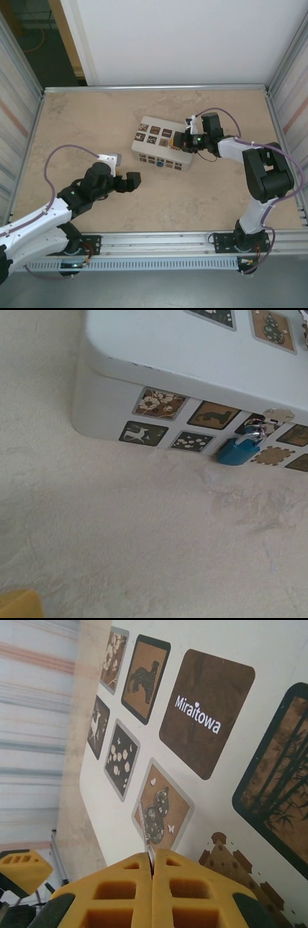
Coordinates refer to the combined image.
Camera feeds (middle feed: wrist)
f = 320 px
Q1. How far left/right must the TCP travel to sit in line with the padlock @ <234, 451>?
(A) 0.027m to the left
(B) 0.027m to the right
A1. (B)

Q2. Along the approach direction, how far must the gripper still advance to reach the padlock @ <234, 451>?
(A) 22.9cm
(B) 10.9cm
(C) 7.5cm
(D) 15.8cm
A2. (D)

